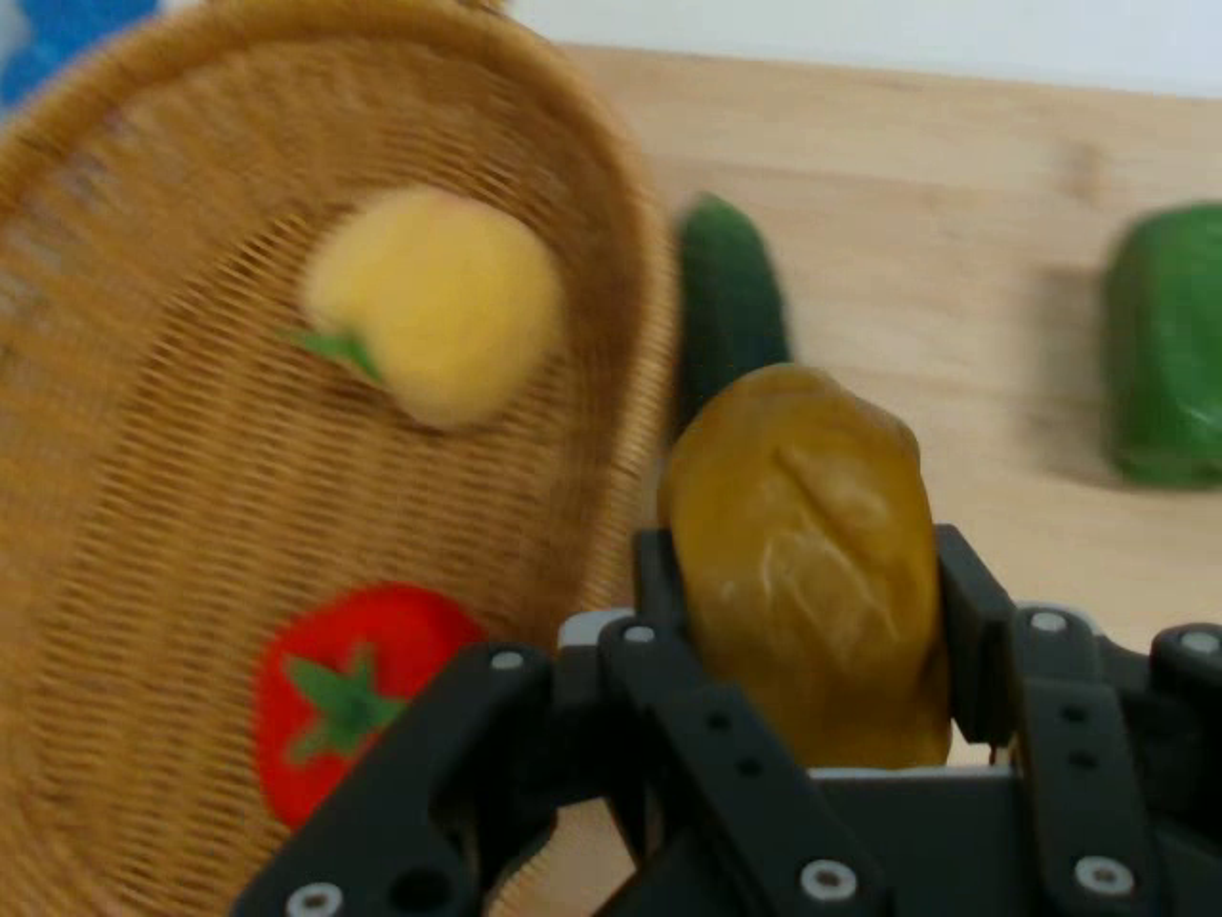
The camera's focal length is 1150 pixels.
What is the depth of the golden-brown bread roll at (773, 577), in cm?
17.1
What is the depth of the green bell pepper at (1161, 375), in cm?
34.1
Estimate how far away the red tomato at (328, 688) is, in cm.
31.3
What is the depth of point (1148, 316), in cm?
33.0
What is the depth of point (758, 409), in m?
0.190
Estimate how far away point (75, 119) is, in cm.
41.4
